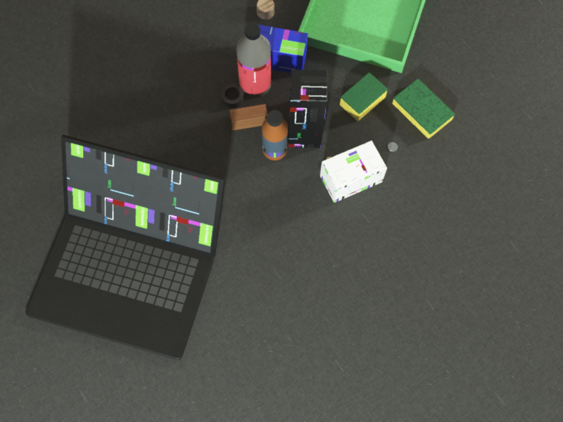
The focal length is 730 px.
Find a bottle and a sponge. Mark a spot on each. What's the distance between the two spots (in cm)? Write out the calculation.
Bottle: pixel (254, 62), depth ≈ 146.6 cm
Sponge: pixel (363, 96), depth ≈ 156.2 cm
Offset across the image ≈ 23.6 cm
Depth offset = 156.2 - 146.6 = 9.6 cm
Total distance = √(offset across the image² + depth offset²) = √(23.6² + 9.6²) = 25.5 cm
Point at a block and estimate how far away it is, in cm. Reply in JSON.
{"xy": [248, 117], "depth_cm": 154.1}
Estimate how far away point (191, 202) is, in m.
1.39
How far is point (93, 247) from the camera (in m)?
1.46
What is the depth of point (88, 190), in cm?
142.9
